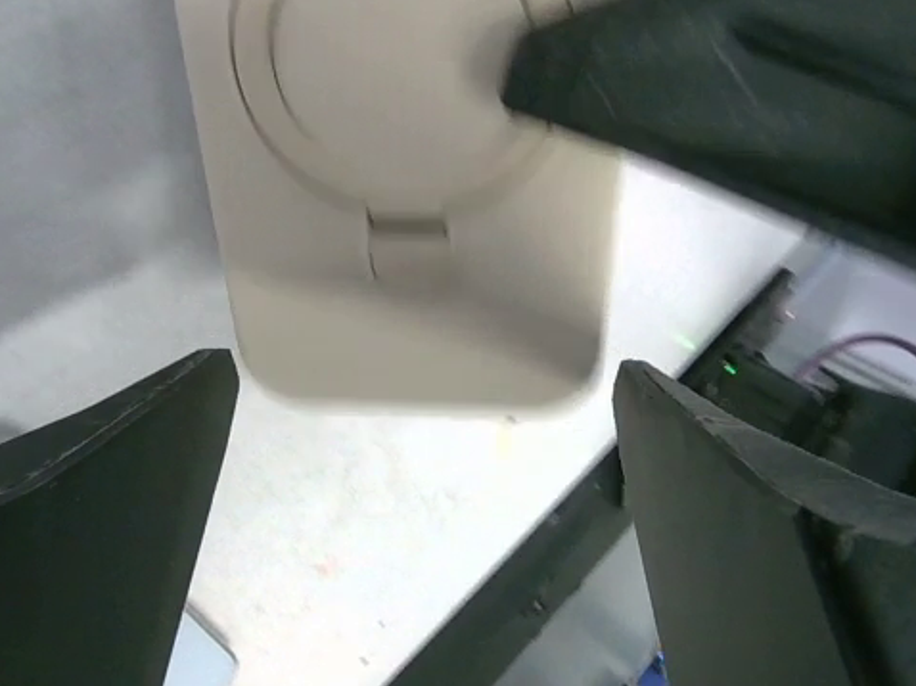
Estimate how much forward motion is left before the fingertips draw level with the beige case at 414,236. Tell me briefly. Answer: Still 1.1 centimeters.
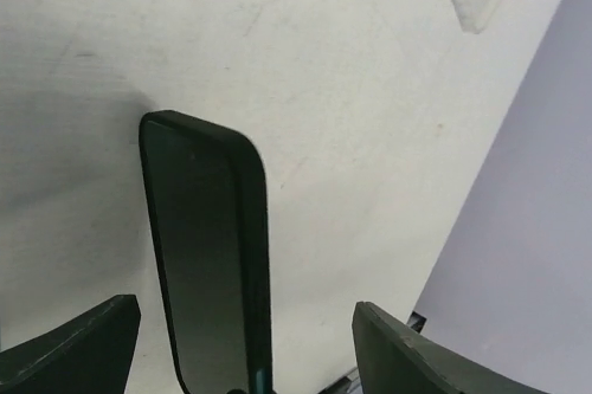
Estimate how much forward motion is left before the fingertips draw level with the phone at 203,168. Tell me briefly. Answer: Still 3.6 centimeters.
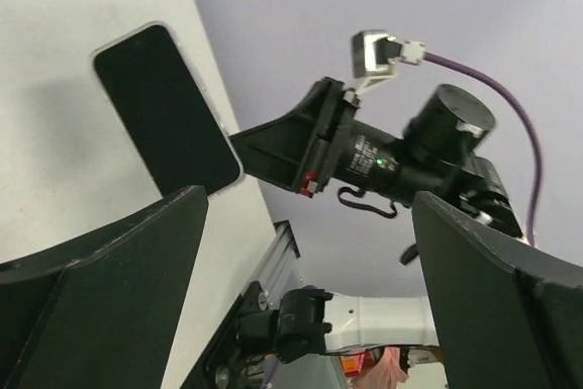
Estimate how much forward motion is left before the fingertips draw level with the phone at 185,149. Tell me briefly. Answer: Still 11.8 centimeters.
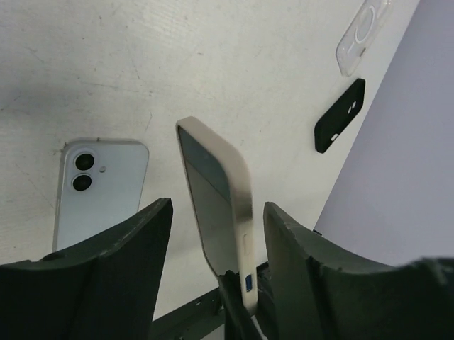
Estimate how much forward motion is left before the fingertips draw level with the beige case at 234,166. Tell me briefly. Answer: Still 1.0 centimeters.
